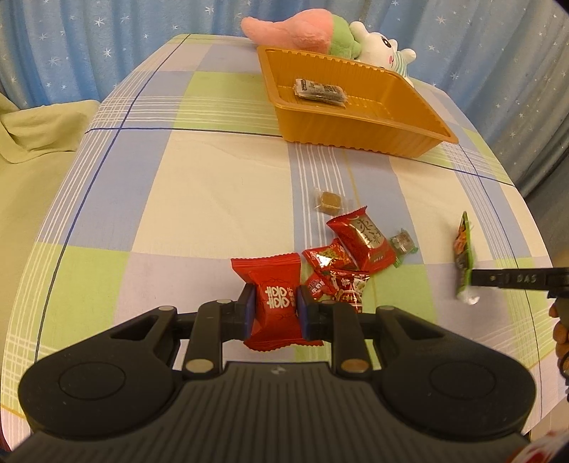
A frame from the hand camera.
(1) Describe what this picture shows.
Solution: A black gripper holds a red wrapped item over a table with a striped and checked cloth, with more small wrapped items, an open orange box and some soft toys further back.
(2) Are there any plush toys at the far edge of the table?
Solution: Yes, there are soft toys at the far edge of the table.
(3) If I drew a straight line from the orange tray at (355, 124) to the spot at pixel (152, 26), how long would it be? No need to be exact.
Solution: The actual distance between the orange tray at (355, 124) and the spot at pixel (152, 26) is close to 69 cm.
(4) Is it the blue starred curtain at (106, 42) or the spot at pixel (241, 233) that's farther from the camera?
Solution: Of the blue starred curtain at (106, 42) and the spot at pixel (241, 233), the one farther from the camera is the blue starred curtain at (106, 42).
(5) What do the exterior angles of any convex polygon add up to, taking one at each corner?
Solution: 360 degrees
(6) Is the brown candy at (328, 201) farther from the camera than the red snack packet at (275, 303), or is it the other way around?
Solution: Ranking the brown candy at (328, 201) and the red snack packet at (275, 303) by depth, the farther comes out as the brown candy.
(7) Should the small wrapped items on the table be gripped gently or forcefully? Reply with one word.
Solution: Gently
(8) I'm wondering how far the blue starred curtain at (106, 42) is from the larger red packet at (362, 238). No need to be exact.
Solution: The estimated distance from the blue starred curtain at (106, 42) to the larger red packet at (362, 238) is 87 cm.
